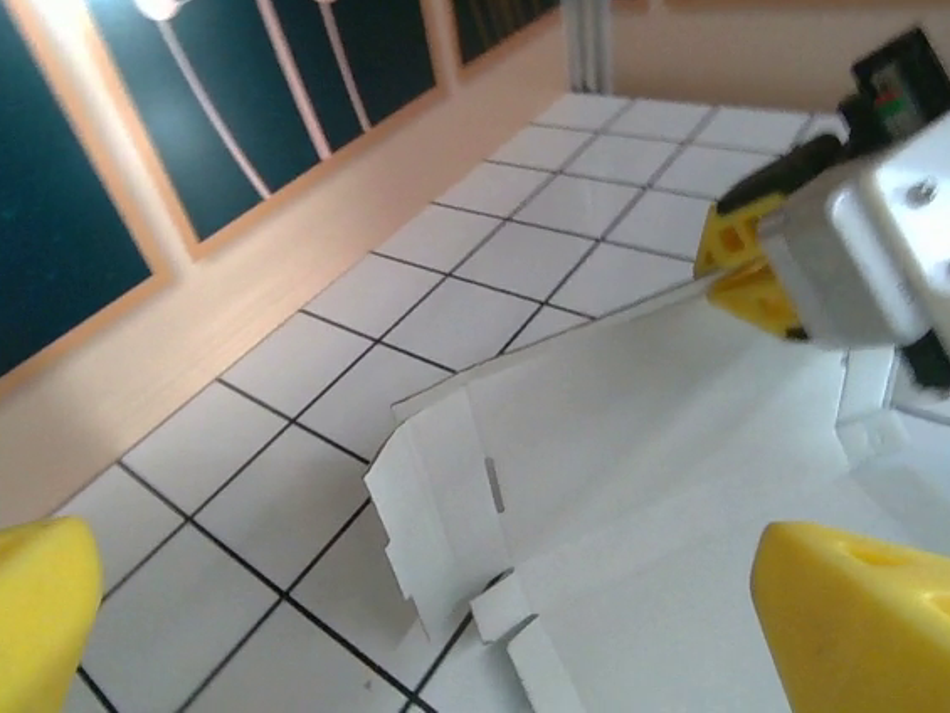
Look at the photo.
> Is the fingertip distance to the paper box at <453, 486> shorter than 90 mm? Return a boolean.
false
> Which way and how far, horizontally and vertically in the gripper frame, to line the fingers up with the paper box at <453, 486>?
right by 15 mm; down by 132 mm
